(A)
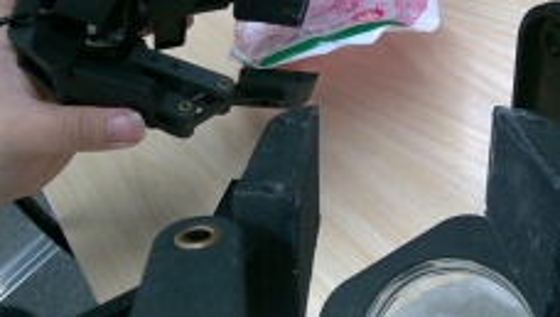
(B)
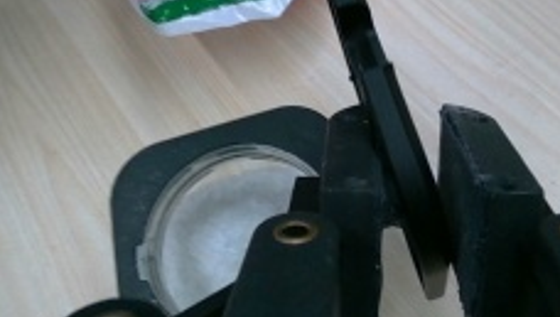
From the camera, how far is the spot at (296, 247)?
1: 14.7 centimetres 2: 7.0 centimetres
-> 2: 7.0 centimetres
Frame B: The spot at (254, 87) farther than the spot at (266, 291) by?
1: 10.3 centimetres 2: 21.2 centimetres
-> 2: 21.2 centimetres
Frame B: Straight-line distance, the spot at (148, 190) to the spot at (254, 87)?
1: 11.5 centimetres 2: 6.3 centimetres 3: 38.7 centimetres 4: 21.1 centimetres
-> 1: 11.5 centimetres
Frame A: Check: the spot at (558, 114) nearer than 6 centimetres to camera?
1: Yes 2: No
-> 2: No
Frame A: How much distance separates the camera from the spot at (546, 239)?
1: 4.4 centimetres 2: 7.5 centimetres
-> 2: 7.5 centimetres
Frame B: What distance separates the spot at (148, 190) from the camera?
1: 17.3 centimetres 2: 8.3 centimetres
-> 1: 17.3 centimetres
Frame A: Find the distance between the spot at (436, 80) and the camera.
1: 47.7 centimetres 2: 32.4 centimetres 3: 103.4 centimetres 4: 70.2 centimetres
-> 2: 32.4 centimetres
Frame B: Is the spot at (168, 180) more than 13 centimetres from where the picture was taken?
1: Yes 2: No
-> 1: Yes
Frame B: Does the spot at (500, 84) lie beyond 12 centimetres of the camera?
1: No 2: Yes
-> 2: Yes
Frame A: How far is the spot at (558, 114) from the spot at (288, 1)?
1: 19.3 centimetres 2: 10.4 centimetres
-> 1: 19.3 centimetres
